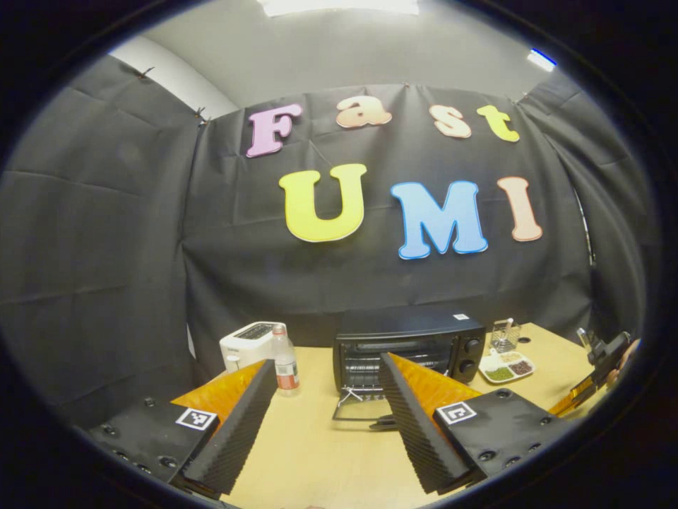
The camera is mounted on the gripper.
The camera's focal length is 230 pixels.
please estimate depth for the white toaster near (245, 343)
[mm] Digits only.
498
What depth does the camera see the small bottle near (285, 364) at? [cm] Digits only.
47.5
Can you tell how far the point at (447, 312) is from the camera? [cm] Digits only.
56.9
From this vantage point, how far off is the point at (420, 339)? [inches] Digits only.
17.3
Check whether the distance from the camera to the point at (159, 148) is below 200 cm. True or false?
True.
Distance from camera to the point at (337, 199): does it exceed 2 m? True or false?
False.
